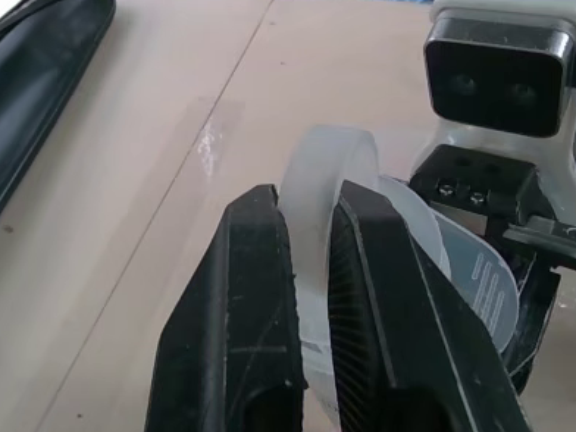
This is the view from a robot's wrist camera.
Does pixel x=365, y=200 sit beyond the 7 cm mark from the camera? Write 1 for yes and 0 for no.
1
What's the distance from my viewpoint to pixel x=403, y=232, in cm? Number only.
7.9
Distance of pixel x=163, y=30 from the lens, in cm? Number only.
57.0
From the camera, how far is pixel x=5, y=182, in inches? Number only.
14.3
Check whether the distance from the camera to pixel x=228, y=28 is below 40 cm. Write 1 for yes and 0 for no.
0
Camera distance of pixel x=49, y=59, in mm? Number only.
463
